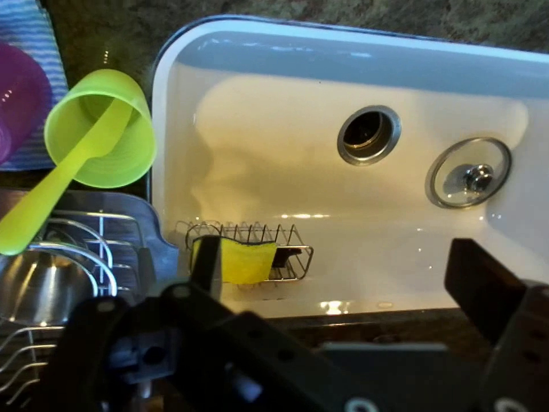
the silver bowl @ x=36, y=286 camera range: 13.6 in
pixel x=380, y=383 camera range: 3.4 in
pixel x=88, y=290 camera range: 13.6 in
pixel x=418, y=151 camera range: 29.5 in
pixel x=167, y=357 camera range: 4.5 in
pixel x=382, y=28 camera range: 15.1 in
